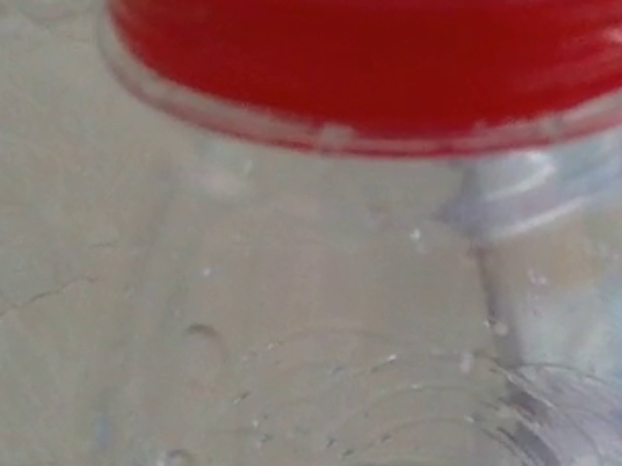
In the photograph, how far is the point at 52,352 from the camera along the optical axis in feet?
1.172

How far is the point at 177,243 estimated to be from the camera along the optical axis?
42.1 centimetres

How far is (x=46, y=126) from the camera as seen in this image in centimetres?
37.6

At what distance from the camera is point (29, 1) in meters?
0.382

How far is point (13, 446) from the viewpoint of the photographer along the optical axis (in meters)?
0.335

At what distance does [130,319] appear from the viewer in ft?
1.285

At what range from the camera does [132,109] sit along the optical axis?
1.370 ft

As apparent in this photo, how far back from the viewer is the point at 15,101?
0.366 meters

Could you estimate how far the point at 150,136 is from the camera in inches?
16.64
